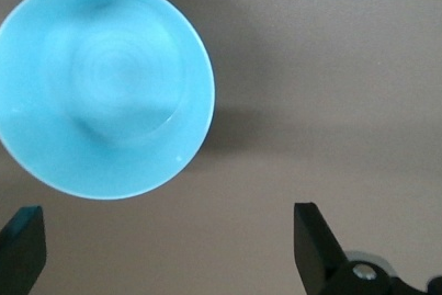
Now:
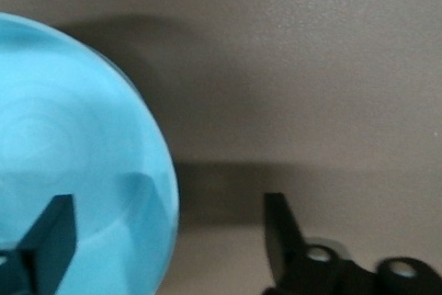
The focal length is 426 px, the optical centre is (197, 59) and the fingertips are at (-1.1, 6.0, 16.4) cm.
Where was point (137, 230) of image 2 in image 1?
[182, 124]
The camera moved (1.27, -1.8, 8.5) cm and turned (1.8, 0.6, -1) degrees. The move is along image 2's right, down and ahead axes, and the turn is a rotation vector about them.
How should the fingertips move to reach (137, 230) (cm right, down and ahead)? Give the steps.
Same point in image 1: (182, 124)
Lens distortion: small
With the camera's turn undone = (182, 124) rotated by (-1.8, -0.6, 1) degrees = (176, 137)
Shift in y = 137 - 230 = -93 px
Pixels from centre = 137 - 59 = 78 px
Depth = (focal length × move down - pixels from centre × move ahead) / shift = (426 × (-1.8) - 78 × 8.5) / (-93) = (-766.8 - 663) / (-93) = -1429.8 / (-93) = 15.4 cm
Right of the camera = (x - centre x) × depth / focal length = (137 - 197) × 15.4 / 426 = -2.2 cm
Down from the camera = (y - centre y) × depth / focal length = (230 - 59) × 15.4 / 426 = 6.2 cm
Offset = (right, down, depth) - fingertips = (-2.2, 6.2, 15.4) - (-1.1, 6.0, 16.4) = (-1.1, 0.2, -1.0) cm
Is that point where the fingertips would close? yes
